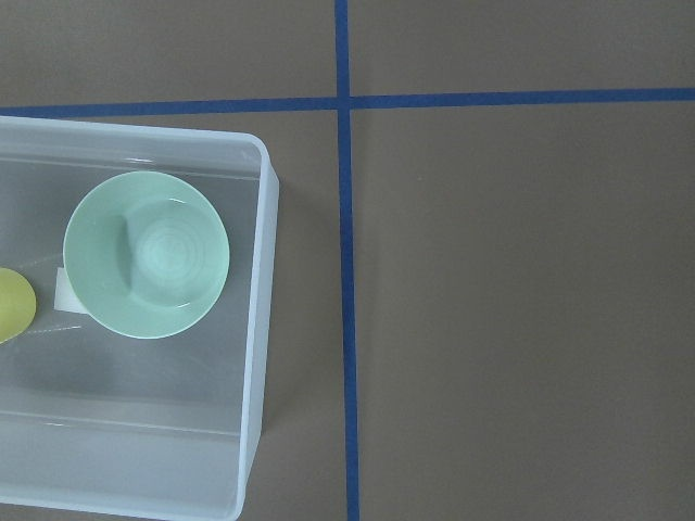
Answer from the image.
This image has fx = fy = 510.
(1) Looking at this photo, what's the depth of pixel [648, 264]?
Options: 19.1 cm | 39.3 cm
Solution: 39.3 cm
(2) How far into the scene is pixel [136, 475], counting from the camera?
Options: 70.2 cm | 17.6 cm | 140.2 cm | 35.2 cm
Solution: 35.2 cm
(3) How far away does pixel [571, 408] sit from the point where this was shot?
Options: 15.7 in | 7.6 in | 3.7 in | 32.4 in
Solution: 15.7 in
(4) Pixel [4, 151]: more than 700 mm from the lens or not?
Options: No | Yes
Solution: No
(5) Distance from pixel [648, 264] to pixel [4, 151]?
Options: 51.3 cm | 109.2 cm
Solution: 51.3 cm
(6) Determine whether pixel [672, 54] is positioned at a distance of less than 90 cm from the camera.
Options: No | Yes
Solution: Yes
